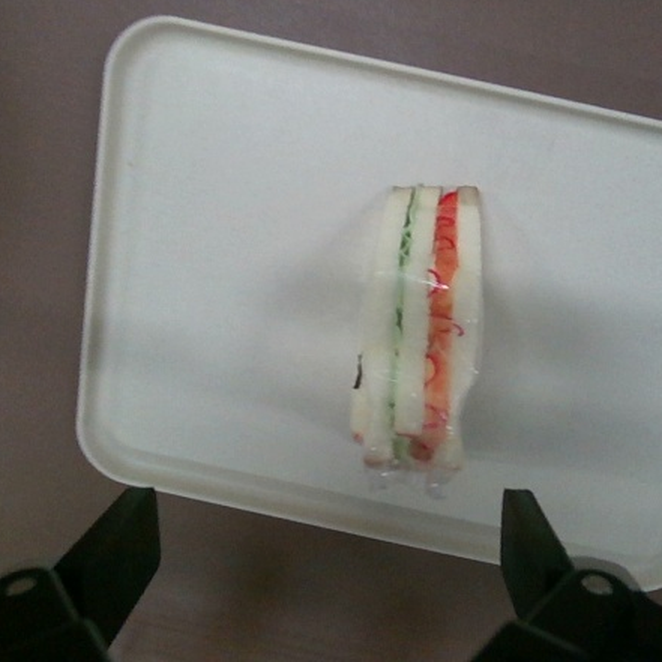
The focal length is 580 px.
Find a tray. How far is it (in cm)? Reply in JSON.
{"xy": [194, 213], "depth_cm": 31.7}
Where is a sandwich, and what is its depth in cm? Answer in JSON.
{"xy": [418, 337], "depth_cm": 26.3}
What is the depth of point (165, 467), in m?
0.356
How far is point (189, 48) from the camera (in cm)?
29.6
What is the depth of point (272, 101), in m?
0.300
